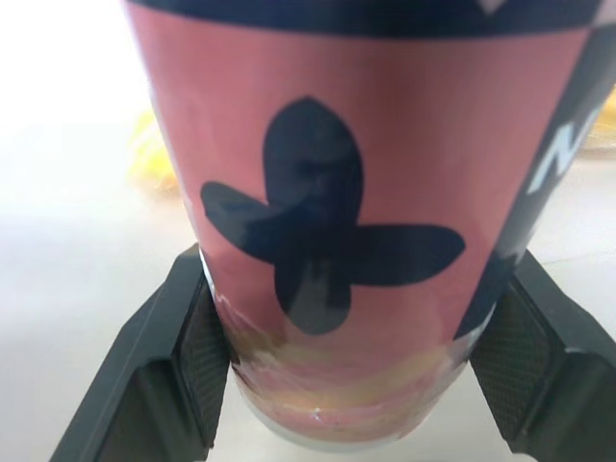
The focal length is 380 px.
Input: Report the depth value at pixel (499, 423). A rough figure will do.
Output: The camera is 3 inches from pixel (499, 423).
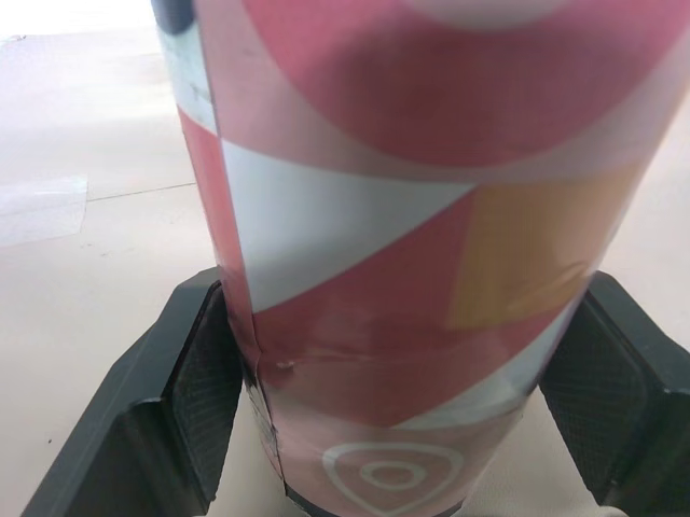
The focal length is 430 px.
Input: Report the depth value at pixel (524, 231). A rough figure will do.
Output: The camera is 2 inches from pixel (524, 231).
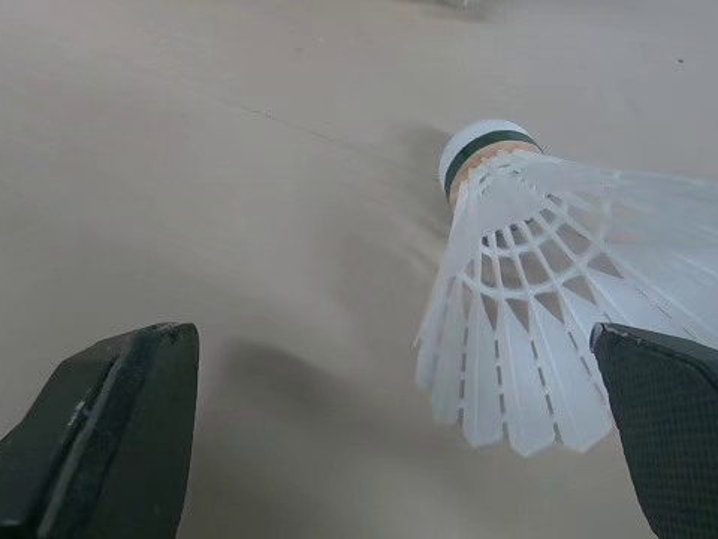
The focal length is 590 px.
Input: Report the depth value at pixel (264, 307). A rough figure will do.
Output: The camera is 5 inches from pixel (264, 307).
